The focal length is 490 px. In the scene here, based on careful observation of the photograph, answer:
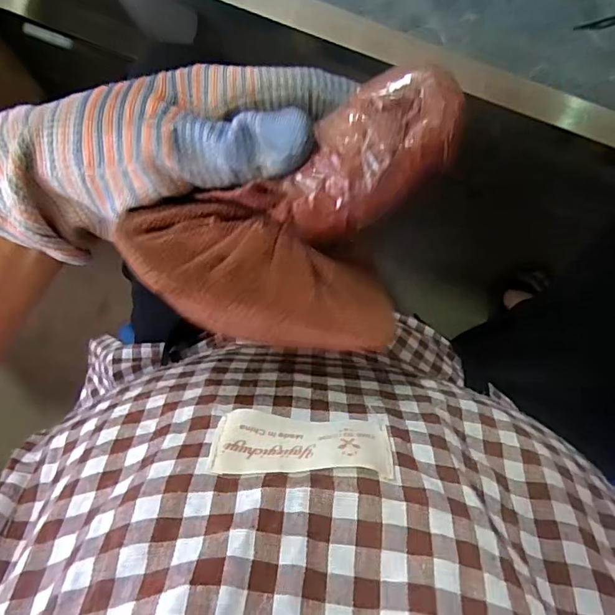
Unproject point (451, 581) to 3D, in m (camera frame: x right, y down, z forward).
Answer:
(0.042, 0.080, 0.143)

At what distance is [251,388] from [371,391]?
5.3 centimetres

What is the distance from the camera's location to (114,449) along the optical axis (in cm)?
18.4

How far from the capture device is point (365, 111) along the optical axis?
0.603 feet

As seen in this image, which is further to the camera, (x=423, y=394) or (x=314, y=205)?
(x=423, y=394)

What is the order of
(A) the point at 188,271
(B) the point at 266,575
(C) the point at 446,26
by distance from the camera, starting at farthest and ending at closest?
(C) the point at 446,26
(A) the point at 188,271
(B) the point at 266,575

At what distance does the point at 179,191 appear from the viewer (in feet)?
0.63

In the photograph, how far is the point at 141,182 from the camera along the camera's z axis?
0.603 ft

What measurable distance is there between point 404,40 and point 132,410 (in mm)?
322

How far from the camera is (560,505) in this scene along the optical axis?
0.19 metres

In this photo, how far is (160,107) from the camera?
18.6cm

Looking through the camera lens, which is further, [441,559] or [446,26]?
[446,26]

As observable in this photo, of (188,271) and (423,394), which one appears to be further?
(423,394)

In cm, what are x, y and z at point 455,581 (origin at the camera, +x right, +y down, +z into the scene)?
(4.3, 8.0, 14.3)

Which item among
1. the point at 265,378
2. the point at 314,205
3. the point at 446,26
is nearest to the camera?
the point at 314,205

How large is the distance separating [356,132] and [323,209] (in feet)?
0.10

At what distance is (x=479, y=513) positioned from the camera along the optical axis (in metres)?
0.17

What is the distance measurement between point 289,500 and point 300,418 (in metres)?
0.04

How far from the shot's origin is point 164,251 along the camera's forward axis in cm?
17.0

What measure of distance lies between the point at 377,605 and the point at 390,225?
2.382ft

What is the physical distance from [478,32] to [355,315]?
29.2 centimetres

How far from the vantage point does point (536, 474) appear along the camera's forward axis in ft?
0.65

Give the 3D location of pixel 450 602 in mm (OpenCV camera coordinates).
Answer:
(40, 83, 139)
